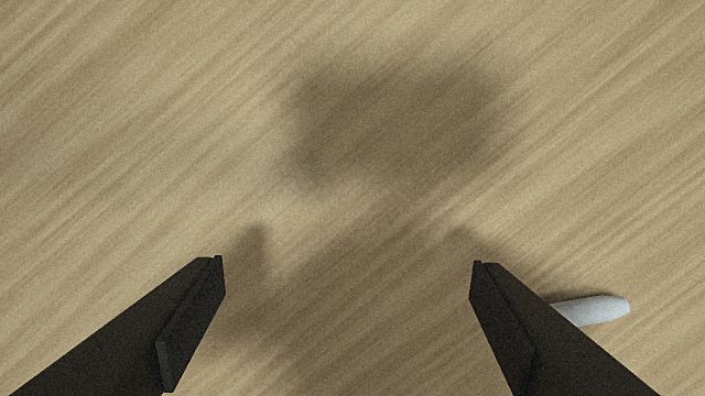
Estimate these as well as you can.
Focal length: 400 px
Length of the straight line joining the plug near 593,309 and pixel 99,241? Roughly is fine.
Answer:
roughly 19 cm
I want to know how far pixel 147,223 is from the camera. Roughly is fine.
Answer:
Somewhere near 15 cm.
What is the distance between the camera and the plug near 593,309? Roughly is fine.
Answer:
Somewhere near 15 cm.
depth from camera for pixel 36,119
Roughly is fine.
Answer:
The depth is 15 cm.
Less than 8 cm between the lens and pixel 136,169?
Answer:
no
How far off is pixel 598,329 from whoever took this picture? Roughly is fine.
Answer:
It's 16 cm away.
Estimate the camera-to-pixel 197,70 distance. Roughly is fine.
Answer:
Roughly 15 cm.
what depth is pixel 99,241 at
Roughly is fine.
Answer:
It's about 15 cm away.
